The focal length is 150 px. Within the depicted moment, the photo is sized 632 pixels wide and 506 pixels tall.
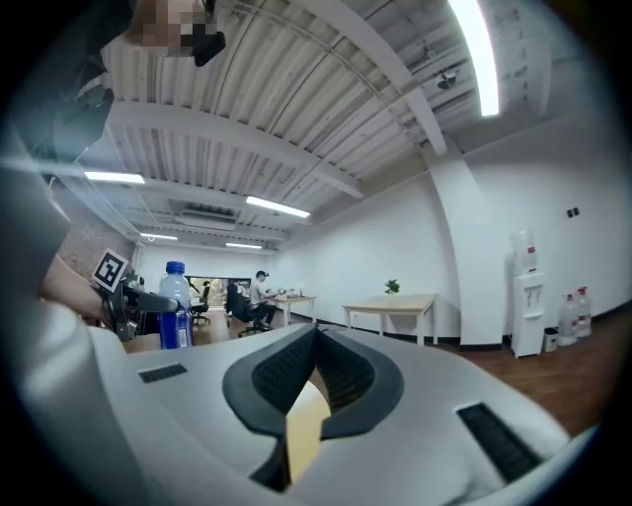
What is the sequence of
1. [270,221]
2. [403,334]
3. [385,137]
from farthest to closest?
[270,221], [403,334], [385,137]

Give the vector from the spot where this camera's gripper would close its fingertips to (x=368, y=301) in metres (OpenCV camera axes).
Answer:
(0.670, 0.610, 1.658)

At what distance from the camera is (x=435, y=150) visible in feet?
4.697

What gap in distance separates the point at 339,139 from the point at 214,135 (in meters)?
1.528

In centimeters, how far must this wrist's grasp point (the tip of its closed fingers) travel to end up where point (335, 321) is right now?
328.9

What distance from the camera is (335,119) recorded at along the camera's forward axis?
1455mm

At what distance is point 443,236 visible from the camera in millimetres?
1627

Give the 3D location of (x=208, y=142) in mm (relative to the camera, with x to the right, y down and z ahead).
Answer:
(-1433, -1423, 1509)

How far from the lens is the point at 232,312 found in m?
2.196

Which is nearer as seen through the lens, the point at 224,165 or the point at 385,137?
the point at 385,137

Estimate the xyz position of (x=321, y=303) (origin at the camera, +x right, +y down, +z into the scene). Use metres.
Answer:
(0.131, 1.285, 3.388)

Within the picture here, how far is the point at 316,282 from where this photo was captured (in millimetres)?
3591

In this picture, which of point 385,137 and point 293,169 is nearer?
point 385,137

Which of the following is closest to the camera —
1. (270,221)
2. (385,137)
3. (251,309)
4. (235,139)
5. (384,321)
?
(235,139)

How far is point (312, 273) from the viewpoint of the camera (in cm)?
375.2

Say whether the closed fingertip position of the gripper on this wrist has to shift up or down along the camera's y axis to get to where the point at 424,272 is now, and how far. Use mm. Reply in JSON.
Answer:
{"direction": "down", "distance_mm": 270}

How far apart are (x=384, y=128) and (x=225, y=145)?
2.121 metres

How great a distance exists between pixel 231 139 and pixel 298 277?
11.707 feet

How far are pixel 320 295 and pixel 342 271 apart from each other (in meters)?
0.883

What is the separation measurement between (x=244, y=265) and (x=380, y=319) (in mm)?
4757

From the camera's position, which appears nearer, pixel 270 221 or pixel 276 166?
pixel 276 166

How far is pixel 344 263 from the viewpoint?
297.9cm

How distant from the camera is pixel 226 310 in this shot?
7.655 feet

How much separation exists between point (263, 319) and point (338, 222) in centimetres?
253.9

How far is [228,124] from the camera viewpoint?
49.05 inches

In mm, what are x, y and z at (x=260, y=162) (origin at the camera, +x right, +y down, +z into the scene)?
(-853, -1325, 2046)

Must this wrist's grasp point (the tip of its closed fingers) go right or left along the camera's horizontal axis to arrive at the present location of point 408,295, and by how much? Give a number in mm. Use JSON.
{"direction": "right", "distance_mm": 1348}
